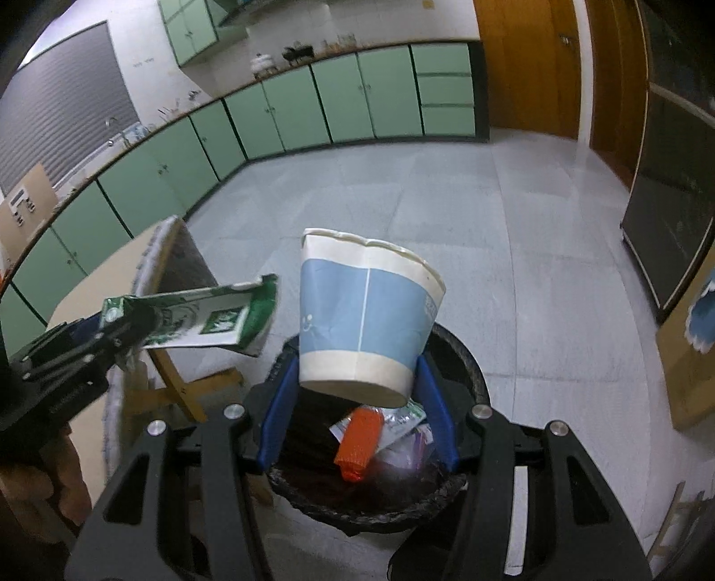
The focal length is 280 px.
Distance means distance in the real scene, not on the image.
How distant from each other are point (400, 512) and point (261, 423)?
293 mm

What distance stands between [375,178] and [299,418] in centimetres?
134.7

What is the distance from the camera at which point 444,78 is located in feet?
4.282

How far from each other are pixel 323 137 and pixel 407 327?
7.302ft

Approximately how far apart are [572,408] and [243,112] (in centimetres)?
279.0

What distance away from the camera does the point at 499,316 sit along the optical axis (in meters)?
0.727

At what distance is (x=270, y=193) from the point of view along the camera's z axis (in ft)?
5.388

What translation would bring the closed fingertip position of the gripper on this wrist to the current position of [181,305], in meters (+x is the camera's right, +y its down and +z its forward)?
(-0.119, -0.029, 0.024)

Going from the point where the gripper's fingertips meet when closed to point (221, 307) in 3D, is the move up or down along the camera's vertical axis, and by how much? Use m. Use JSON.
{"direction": "up", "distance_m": 0.028}

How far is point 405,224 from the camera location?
1105 millimetres

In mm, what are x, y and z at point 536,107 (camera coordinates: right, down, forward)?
(1459, -1543, 1534)

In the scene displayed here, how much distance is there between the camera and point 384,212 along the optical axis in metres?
1.193

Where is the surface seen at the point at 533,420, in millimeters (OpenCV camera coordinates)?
(415, 305, 512)

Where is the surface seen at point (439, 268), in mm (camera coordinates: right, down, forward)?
(266, -85, 903)

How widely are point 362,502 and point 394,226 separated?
0.993 m

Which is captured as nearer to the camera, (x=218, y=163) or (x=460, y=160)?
(x=460, y=160)

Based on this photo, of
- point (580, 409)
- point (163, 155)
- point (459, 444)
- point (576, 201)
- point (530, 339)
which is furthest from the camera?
point (163, 155)

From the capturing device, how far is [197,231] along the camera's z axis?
157.4 cm

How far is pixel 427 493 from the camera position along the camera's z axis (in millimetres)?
271

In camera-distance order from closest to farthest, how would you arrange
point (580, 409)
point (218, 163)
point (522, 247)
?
point (580, 409) → point (522, 247) → point (218, 163)

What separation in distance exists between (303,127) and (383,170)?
3.013 ft

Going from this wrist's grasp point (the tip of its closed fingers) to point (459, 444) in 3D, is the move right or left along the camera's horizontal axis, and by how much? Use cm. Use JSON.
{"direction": "right", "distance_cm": 2.6}

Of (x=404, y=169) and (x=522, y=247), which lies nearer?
(x=522, y=247)

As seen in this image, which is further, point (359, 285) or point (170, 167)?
point (170, 167)

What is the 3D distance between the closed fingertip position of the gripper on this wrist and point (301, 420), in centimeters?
39.1

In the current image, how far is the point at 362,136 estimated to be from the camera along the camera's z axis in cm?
182.7

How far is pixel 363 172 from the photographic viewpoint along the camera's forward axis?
1.543m
